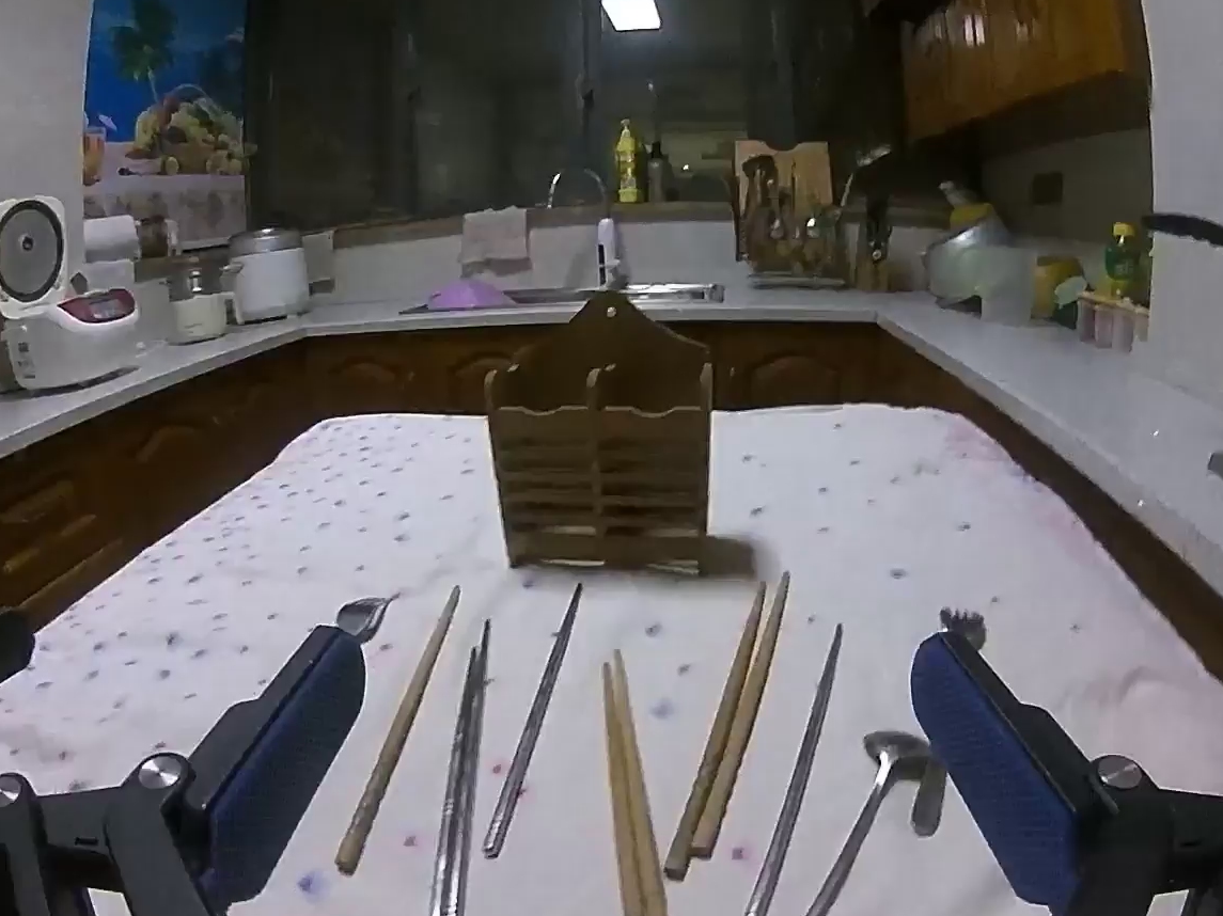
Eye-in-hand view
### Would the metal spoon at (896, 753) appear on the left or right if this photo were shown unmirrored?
right

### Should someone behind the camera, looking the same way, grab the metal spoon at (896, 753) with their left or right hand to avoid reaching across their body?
right

